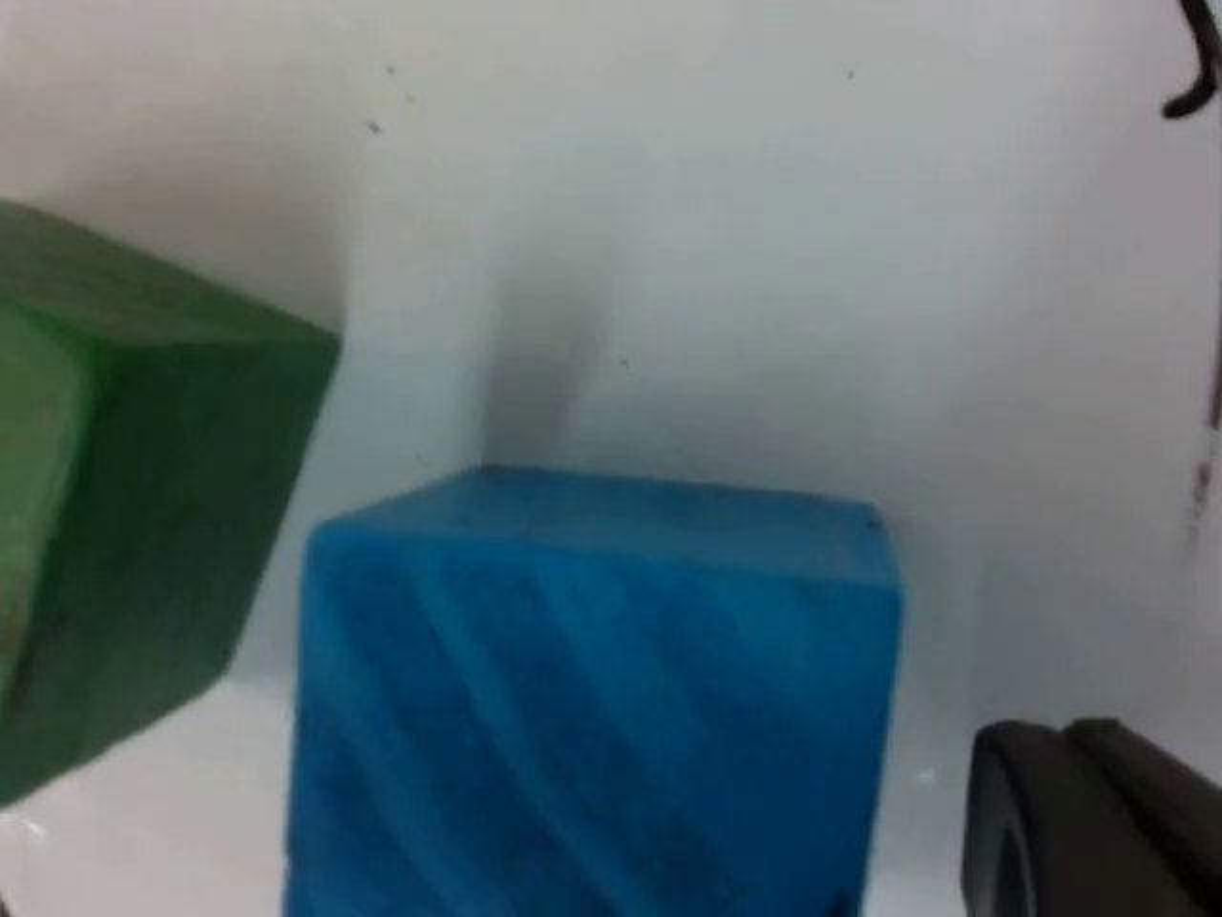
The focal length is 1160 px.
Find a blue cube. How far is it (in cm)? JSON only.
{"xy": [596, 696], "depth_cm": 9.6}
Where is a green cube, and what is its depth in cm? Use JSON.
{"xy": [163, 396], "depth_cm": 11.3}
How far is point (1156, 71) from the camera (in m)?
0.131
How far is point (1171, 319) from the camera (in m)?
0.134
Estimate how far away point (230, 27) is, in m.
0.150
